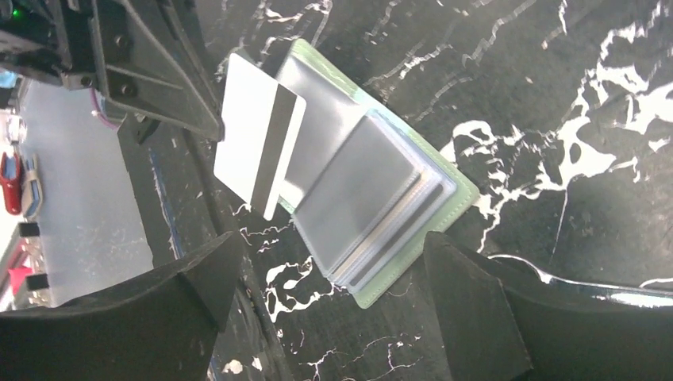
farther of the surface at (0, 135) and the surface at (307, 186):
the surface at (0, 135)
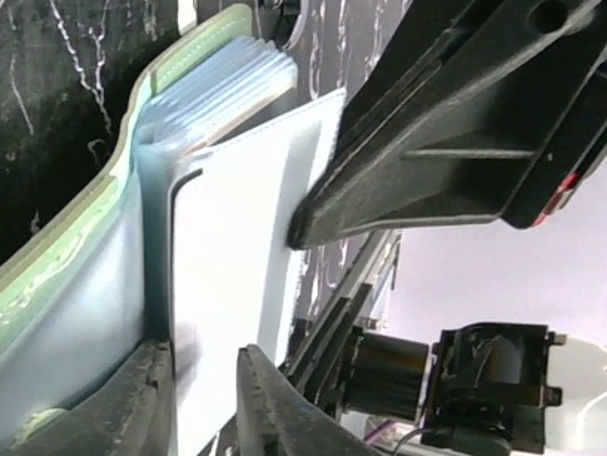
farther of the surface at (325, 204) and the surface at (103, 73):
the surface at (325, 204)
